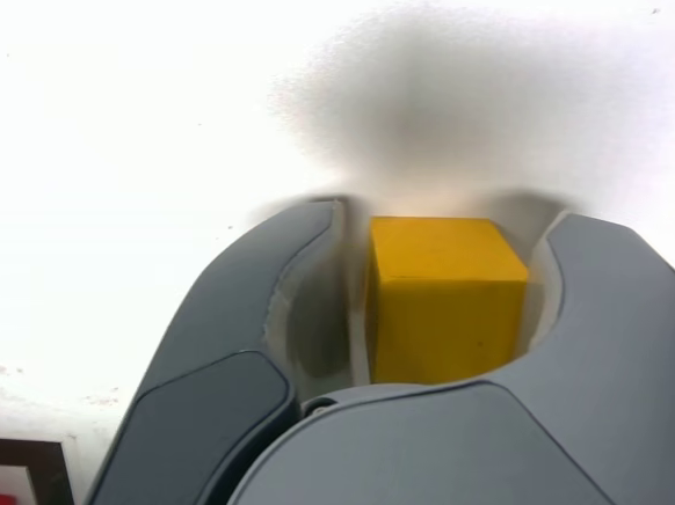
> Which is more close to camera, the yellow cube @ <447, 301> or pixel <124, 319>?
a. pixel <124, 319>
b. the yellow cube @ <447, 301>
b
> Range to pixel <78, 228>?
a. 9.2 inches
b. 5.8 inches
b
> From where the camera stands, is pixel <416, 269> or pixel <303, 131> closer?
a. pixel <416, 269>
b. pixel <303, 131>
a
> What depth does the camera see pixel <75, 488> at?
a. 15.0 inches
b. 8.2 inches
b
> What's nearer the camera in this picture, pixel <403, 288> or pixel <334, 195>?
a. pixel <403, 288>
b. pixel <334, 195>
a
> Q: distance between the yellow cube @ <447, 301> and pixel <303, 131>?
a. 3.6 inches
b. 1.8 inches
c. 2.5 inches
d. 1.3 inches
c
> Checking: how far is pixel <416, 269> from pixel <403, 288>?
0.3 inches
